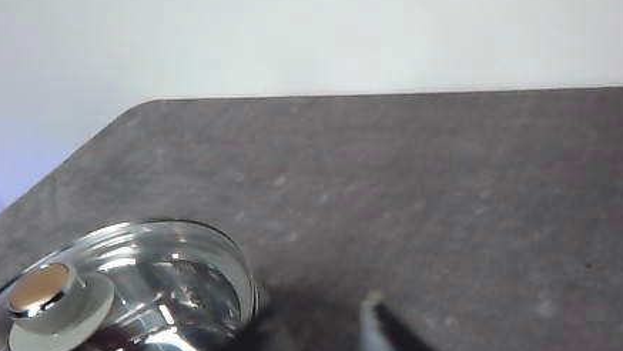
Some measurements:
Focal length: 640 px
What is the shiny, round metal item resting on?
It is resting on a dark grey surface.
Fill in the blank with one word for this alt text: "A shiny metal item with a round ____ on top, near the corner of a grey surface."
Knob
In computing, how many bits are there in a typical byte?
Eight bits
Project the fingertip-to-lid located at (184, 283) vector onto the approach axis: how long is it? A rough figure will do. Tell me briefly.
34 cm from the fingertips.
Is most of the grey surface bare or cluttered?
Most of the grey surface is bare.
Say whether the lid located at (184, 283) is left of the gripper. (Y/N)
Y
